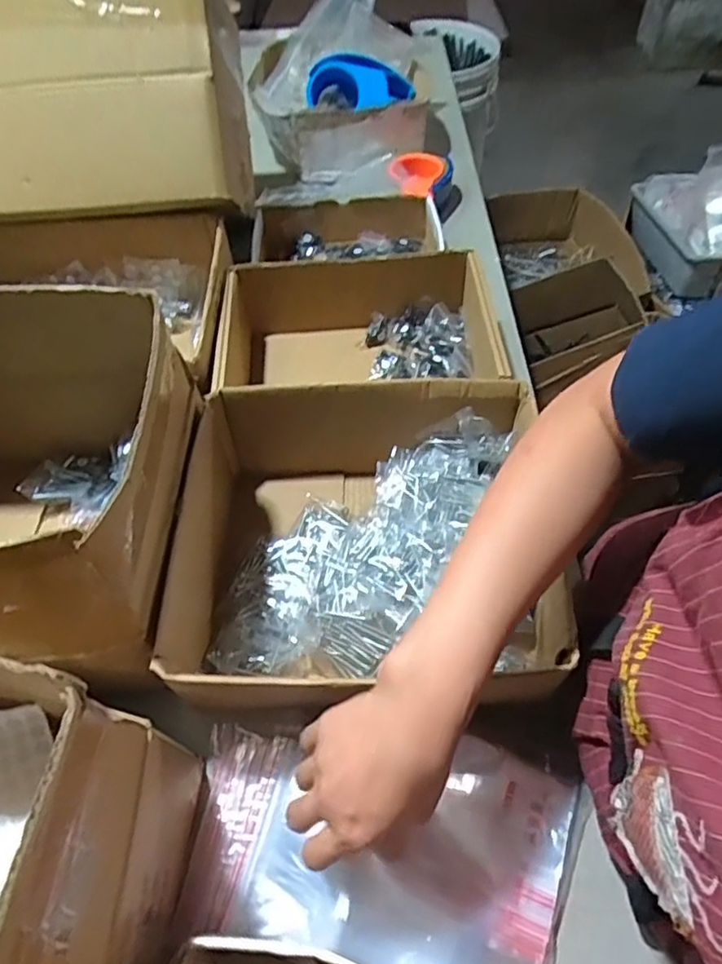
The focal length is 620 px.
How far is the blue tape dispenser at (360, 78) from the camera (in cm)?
94.6
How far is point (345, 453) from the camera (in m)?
0.49
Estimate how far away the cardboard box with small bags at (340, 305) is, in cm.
68.8
